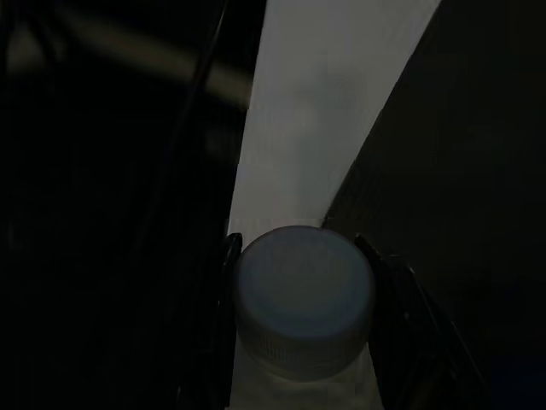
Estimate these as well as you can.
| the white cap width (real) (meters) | 0.033 |
